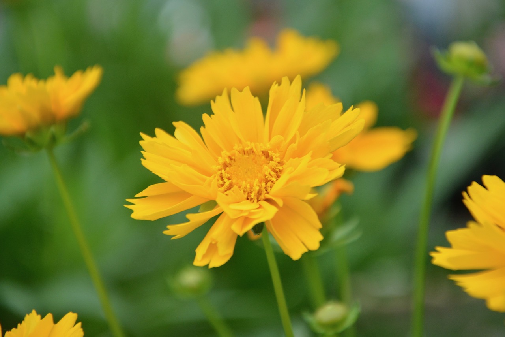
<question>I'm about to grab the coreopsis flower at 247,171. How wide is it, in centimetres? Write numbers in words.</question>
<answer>Five centimetres.</answer>
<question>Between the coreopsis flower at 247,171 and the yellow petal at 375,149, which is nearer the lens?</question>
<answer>The coreopsis flower.</answer>
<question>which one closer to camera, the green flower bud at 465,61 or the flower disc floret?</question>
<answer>The flower disc floret.</answer>
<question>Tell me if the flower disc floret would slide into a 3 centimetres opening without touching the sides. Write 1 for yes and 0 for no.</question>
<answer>1</answer>
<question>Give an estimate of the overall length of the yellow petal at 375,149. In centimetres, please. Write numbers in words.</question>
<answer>Two centimetres.</answer>
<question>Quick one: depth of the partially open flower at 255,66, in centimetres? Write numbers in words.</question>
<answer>Twenty-five centimetres.</answer>
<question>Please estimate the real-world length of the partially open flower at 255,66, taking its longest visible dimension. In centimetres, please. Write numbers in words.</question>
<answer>Five centimetres.</answer>
